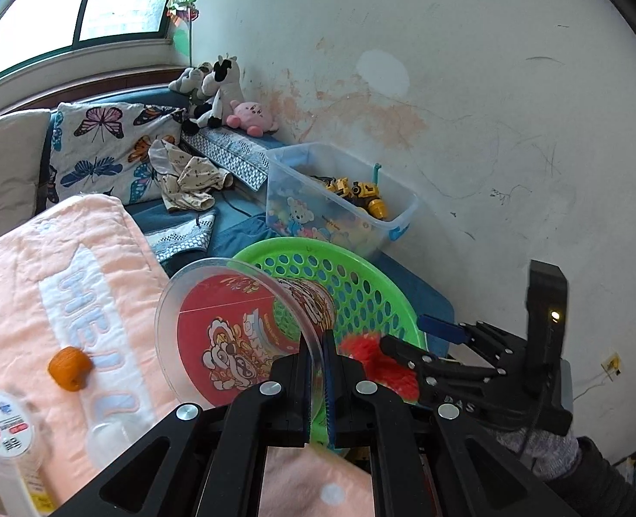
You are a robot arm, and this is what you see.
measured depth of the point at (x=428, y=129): 69.7 centimetres
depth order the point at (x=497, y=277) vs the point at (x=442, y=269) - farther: the point at (x=442, y=269)
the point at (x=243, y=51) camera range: 92.0 centimetres
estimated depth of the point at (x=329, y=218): 70.3 centimetres
